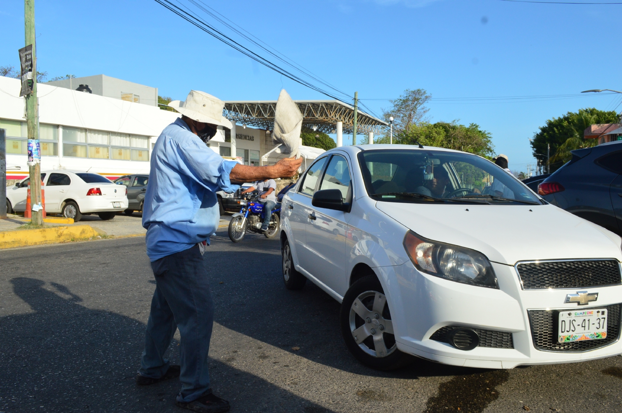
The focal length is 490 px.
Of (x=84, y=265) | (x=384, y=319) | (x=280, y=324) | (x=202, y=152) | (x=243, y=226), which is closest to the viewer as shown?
(x=202, y=152)

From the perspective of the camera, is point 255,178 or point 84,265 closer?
point 255,178

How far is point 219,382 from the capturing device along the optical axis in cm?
321

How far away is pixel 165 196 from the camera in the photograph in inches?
109

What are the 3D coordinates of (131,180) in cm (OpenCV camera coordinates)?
(-650, -95, 1766)

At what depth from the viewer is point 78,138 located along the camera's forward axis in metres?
24.1

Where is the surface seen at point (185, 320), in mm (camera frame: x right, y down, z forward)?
(-721, 655, 2787)

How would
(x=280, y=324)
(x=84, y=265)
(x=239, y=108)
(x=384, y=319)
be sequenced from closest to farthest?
1. (x=384, y=319)
2. (x=280, y=324)
3. (x=84, y=265)
4. (x=239, y=108)

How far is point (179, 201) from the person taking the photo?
276cm

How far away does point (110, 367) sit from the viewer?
3451 mm

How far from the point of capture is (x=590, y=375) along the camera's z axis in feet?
10.9

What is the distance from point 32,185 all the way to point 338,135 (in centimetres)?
3145

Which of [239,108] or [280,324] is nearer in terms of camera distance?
[280,324]

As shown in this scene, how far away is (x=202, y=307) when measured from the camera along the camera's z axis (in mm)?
2793

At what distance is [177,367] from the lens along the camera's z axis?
11.0ft

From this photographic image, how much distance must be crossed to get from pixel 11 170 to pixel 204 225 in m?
21.2

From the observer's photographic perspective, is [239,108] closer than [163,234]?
No

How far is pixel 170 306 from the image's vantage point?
283 centimetres

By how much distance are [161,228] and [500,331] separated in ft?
6.60

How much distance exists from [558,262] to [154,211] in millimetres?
2340

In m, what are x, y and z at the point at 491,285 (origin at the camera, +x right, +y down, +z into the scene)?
(1.02, 0.45, 2.76)

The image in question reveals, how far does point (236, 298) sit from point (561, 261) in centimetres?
353

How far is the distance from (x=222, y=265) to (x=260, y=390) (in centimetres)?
442
